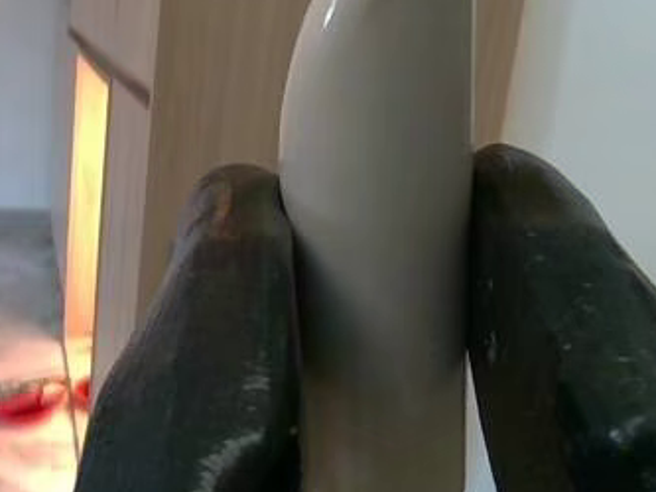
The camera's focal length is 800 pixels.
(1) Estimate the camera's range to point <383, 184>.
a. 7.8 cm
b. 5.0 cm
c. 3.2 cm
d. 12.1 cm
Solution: a
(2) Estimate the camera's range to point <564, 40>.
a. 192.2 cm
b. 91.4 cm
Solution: b
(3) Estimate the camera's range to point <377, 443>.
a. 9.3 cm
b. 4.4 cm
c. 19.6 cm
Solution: a
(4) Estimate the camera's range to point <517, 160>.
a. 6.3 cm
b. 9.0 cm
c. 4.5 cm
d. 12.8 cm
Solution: b
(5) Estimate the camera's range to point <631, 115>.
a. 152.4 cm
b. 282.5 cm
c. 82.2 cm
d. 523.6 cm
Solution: c
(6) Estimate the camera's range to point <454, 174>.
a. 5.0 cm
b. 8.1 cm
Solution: b
